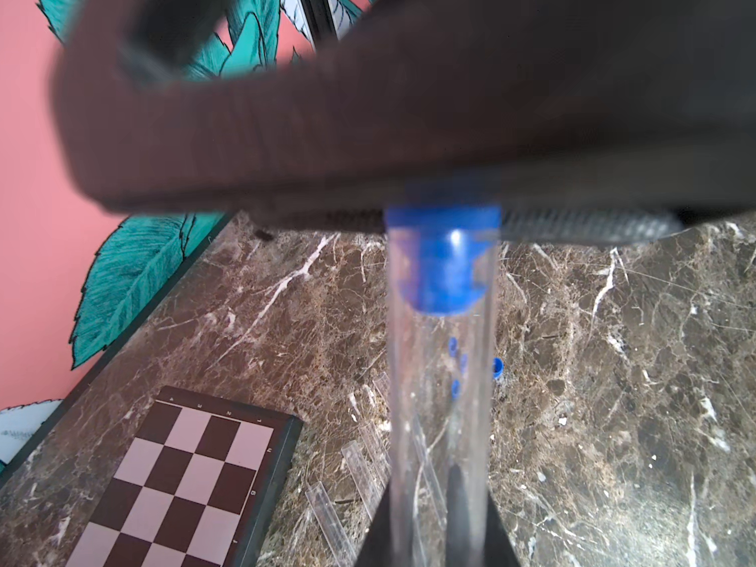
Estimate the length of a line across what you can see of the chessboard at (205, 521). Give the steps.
True size ≈ 14.6 cm
Edge pixels: (107, 486), (261, 541)
Apparent size = √((261 − 107)² + (541 − 486)²) = 164 px
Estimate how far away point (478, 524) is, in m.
0.062
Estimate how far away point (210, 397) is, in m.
0.327
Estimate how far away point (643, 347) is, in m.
0.348
